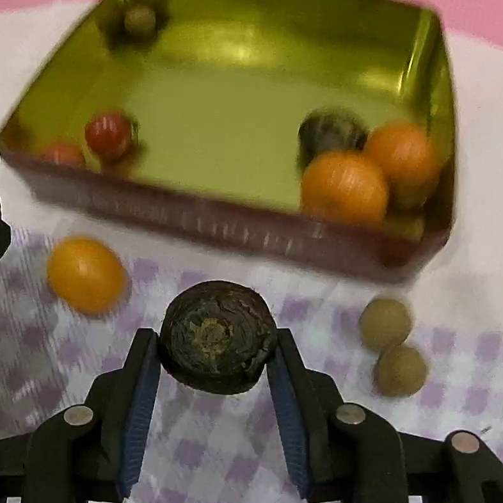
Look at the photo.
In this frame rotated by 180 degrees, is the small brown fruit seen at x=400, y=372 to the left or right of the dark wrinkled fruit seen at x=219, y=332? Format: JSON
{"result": "left"}

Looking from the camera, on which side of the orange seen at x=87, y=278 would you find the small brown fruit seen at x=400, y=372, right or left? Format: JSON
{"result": "right"}

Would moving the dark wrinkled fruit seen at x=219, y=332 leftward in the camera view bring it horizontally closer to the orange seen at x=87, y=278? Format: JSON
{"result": "yes"}

